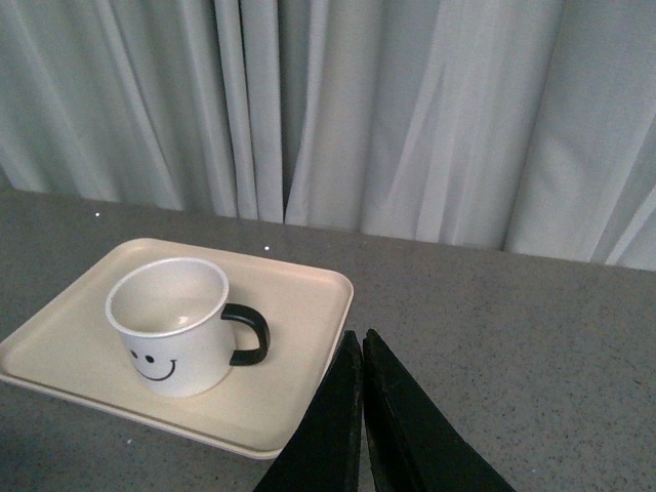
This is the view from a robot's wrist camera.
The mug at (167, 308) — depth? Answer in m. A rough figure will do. 0.37 m
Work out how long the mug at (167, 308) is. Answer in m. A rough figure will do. 0.12 m
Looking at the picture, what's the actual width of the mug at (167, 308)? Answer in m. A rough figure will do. 0.08 m
